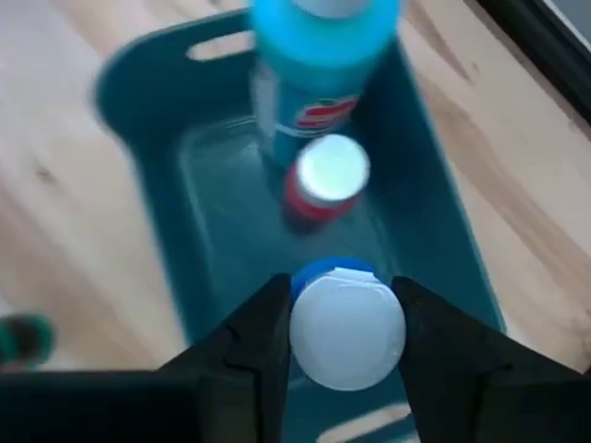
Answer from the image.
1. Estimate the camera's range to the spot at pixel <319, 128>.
Approx. 17.6 cm
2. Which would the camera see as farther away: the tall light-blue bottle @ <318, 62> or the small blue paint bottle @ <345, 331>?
The tall light-blue bottle
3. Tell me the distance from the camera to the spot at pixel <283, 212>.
Approx. 25.4 cm
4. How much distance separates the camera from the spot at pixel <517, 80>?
Approx. 27.6 cm
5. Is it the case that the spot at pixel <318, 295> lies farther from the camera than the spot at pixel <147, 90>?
No
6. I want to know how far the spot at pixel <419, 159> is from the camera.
Approx. 19.6 cm
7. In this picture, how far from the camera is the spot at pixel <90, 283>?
Approx. 24.3 cm
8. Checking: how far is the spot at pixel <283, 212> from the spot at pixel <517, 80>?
Approx. 19.1 cm
